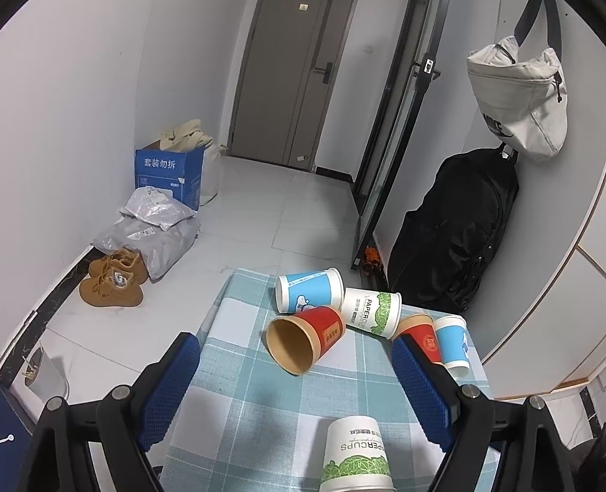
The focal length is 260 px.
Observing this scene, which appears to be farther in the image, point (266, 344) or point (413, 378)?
point (266, 344)

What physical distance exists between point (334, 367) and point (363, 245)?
0.870 m

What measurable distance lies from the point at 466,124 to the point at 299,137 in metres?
1.732

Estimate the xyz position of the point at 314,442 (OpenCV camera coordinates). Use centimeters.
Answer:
(1.3, 19.3, 20.9)

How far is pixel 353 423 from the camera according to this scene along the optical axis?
19.3 centimetres

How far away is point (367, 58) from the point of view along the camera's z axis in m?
1.784

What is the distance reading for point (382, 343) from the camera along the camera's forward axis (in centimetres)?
35.0

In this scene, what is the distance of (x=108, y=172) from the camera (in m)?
0.807

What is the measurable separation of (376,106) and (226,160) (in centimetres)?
138.8

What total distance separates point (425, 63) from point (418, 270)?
2.441 feet

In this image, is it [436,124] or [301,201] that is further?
[301,201]

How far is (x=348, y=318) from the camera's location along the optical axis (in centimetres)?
34.2

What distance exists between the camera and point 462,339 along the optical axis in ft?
0.992

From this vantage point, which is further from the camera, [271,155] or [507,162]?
[271,155]

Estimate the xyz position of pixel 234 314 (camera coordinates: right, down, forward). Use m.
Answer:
(-0.089, 0.089, 0.329)

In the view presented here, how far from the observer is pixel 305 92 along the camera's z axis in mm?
1994

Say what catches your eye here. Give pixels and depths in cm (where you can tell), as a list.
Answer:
- red cup [306,338]
- blue cup [310,289]: 33.4 cm
- black backpack [458,237]: 47.2 cm
- blue checked cloth [252,405]: 23.0 cm
- blue box [169,173]: 102.2 cm

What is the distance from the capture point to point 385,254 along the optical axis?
115.6 cm
